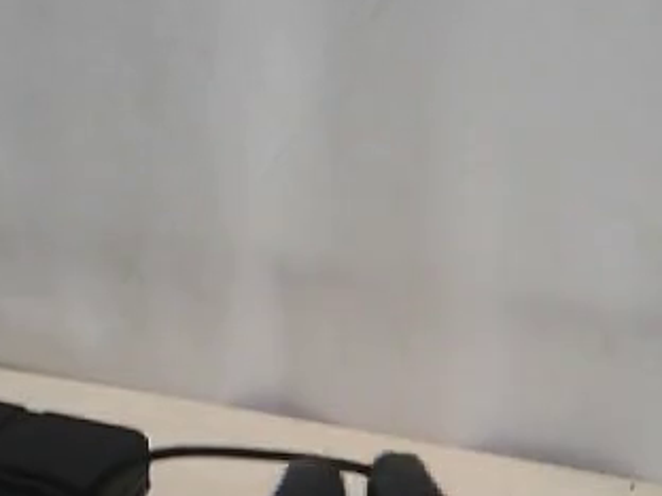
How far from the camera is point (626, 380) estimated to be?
2.353 feet

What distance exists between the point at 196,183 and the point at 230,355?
0.424 feet

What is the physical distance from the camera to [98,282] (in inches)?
29.58

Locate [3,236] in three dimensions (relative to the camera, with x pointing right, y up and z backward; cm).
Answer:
(-23.5, 0.8, -75.1)

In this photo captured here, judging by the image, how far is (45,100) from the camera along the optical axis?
0.715 meters

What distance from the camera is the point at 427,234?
70.7 centimetres

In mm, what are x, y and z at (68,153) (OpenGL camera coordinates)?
(-181, 65, -724)

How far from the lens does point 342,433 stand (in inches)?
29.35

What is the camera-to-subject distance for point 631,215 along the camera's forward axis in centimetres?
68.4

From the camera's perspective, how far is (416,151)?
69.1cm

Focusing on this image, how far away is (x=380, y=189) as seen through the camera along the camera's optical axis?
70.1 cm

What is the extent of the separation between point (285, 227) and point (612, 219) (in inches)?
8.55

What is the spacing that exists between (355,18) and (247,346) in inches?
9.58

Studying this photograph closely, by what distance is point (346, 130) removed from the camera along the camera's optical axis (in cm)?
69.2

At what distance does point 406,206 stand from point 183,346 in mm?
194

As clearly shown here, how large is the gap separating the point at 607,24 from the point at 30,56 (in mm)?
376

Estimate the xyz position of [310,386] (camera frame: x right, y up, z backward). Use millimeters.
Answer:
(-15, -101, -753)
